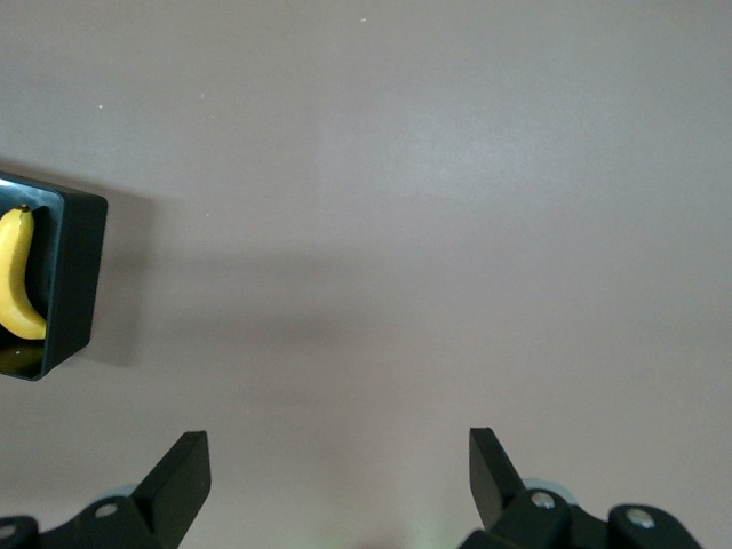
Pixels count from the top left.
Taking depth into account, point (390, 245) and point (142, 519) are 51.6 centimetres apart.
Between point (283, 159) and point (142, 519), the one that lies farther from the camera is point (283, 159).
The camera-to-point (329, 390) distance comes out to 64.4 centimetres.
